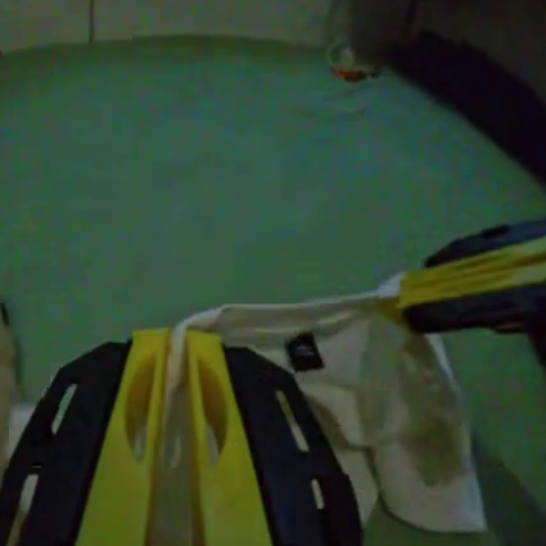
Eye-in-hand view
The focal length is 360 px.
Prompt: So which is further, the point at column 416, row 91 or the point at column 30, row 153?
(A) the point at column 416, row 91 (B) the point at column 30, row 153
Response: A

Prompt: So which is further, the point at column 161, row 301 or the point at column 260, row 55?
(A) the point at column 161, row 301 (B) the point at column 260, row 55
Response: B

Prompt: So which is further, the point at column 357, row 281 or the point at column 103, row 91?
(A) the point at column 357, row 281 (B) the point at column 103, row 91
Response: B

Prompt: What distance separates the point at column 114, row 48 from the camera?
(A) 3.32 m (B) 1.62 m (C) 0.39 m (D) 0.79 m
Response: B

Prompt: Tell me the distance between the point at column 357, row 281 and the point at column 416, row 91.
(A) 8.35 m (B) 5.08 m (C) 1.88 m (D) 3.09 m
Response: C

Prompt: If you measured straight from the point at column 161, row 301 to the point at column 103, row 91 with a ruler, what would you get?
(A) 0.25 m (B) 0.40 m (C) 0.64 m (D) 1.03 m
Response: D

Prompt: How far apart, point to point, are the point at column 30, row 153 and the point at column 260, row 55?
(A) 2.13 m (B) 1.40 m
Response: B

